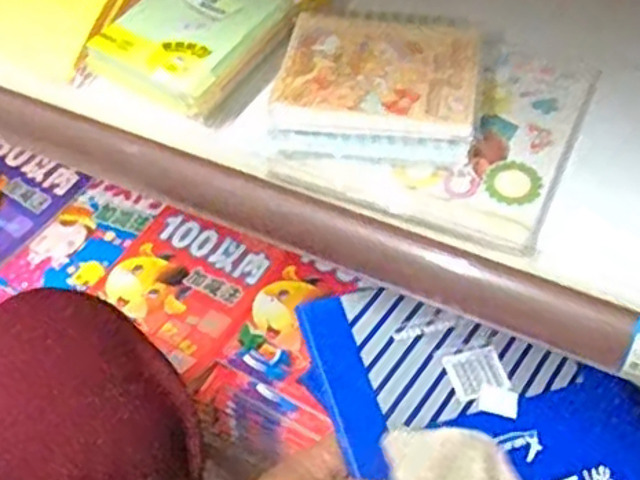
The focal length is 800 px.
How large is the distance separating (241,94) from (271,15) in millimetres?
53

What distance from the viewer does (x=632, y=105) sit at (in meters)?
0.465

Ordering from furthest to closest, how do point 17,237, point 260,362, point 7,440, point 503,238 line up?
point 17,237, point 260,362, point 7,440, point 503,238

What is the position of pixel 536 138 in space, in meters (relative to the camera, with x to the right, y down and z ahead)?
(0.124, -0.058, 0.456)

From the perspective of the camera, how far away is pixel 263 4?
49.3cm

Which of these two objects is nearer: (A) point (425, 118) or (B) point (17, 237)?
(A) point (425, 118)

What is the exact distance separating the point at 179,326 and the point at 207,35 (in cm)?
28.3

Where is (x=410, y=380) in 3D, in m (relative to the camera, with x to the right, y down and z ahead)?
(0.054, 0.083, 0.471)

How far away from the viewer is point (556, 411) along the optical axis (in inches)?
19.01

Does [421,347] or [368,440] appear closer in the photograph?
[368,440]

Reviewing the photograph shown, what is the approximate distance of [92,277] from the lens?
2.390 ft

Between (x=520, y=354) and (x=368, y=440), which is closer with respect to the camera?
(x=368, y=440)

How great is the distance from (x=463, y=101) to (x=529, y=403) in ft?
0.613

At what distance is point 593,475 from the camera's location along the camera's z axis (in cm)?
47.0

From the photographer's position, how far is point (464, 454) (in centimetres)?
41.2

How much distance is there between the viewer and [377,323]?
48.5 cm

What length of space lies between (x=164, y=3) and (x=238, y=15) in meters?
0.051

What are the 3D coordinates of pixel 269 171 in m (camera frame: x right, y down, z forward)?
(-0.030, -0.040, 0.465)

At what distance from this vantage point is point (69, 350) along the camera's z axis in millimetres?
478

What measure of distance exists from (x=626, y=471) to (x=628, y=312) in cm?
13.8

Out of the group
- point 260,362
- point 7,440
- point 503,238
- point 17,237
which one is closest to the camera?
point 503,238

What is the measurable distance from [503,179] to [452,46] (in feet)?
0.290

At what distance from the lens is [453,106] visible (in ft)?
1.435
